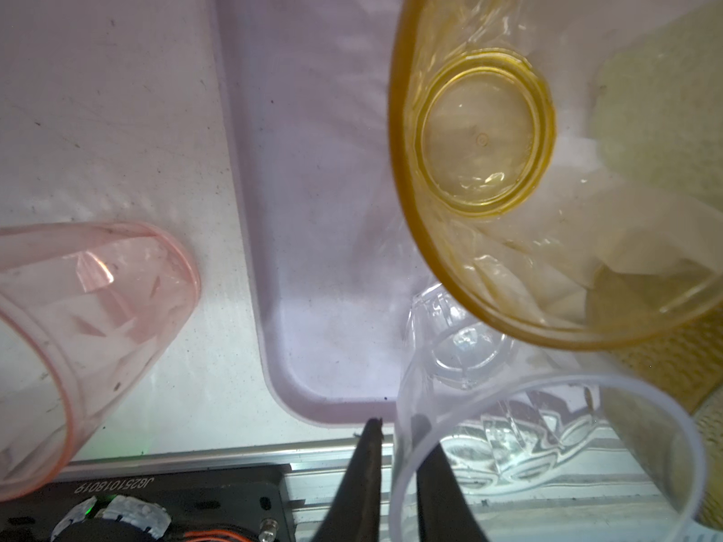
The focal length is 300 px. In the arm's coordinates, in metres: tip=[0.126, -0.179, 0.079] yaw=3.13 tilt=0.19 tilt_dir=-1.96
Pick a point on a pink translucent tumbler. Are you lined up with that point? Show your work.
Pink translucent tumbler: at (77, 268)
Going straight down, the gripper lands at: (386, 329)
Gap right in the picture ≈ -0.099 m
Gap up in the picture ≈ 0.049 m
Picture right, in the arm's axes = (cos(yaw), sin(yaw)) = (cos(3.13), sin(3.13)) = (-1.000, 0.012)
Picture up, in the arm's axes = (-sin(yaw), cos(yaw)) = (-0.012, -1.000)
Move = gap right × picture right + gap up × picture up = -0.099 × (-1.000, 0.012) + 0.049 × (-0.012, -1.000) = (0.098, -0.050) m
Goal = tip + move = (0.126, -0.179) + (0.098, -0.050) = (0.224, -0.229) m
Length of the move = √(0.098² + (-0.050)²) = 0.110 m
Lined up (within 0.02 m)? 0.110 ≥ 0.02, so no
